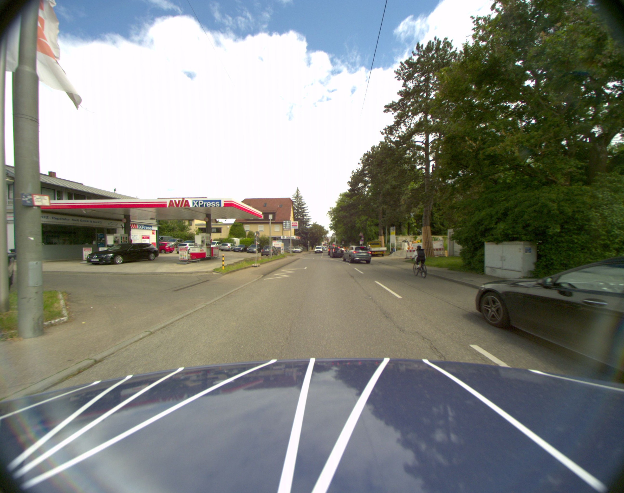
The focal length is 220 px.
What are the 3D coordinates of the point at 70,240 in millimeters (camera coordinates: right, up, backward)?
(-24323, 805, -21925)

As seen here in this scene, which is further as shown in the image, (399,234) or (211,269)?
(399,234)

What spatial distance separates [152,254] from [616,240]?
2487 centimetres

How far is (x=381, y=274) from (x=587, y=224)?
7586 mm

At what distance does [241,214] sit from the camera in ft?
60.5

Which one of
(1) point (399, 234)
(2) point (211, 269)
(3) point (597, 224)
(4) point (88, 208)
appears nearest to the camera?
(3) point (597, 224)

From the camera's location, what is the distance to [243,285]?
9.94 metres

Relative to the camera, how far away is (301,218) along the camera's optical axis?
7078cm

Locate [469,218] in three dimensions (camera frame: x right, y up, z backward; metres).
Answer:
(7.96, 1.55, -11.15)

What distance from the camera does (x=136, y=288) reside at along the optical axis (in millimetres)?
8610

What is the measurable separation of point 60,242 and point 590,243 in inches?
1435

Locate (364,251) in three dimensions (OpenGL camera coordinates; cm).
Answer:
(452, -23, -1943)

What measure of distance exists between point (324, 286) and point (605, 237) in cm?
880

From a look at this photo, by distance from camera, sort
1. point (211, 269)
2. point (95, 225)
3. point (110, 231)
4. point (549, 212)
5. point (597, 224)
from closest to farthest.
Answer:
1. point (597, 224)
2. point (549, 212)
3. point (211, 269)
4. point (95, 225)
5. point (110, 231)

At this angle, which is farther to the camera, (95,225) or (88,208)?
(95,225)

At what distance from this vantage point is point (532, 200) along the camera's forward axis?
26.2ft

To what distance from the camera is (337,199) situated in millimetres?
61231

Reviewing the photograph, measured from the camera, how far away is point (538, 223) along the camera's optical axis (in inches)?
303

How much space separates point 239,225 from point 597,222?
5084 cm

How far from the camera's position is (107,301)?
679 centimetres

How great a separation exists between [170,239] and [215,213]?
2956 centimetres

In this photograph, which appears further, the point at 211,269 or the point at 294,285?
the point at 211,269

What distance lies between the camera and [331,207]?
181ft
